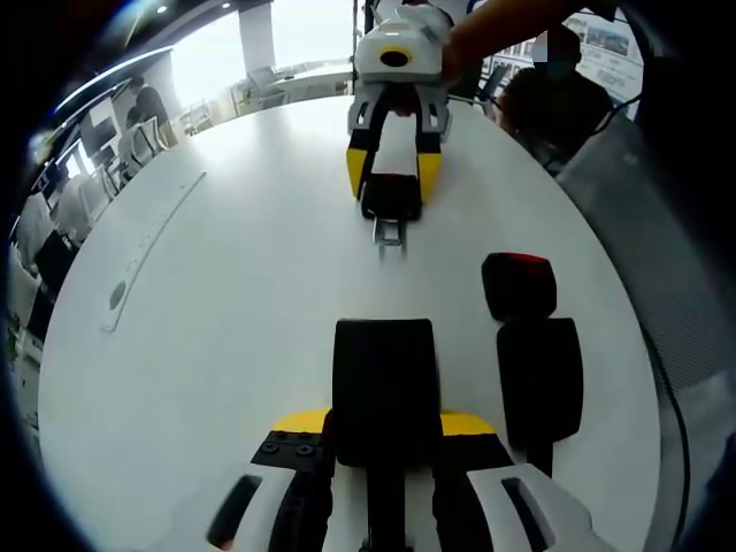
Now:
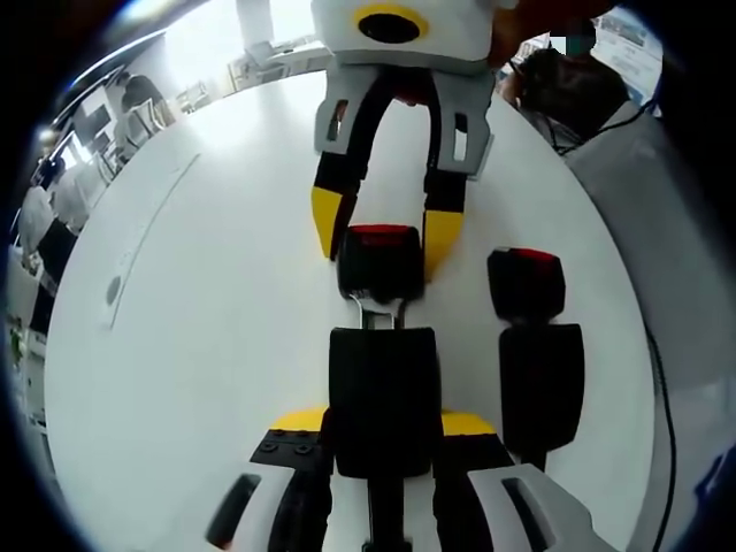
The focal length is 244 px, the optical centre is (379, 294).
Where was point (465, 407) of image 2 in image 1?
[464, 407]
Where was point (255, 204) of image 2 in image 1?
[261, 219]
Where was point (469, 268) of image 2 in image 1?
[464, 275]
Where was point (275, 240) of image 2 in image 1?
[280, 252]
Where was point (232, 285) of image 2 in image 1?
[238, 293]
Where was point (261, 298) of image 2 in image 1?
[266, 304]
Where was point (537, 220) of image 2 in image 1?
[528, 230]
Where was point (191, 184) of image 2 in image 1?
[198, 200]
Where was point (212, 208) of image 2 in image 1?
[218, 222]
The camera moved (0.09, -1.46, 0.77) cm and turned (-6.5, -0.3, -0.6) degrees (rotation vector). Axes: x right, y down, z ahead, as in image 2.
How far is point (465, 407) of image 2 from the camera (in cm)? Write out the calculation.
In image 1: (464, 407)
Lens distortion: too large to triangulate
Depth by eye ≈ 12.4 cm
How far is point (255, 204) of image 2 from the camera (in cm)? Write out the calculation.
In image 1: (261, 219)
Lens distortion: too large to triangulate
Depth by eye ≈ 19.6 cm
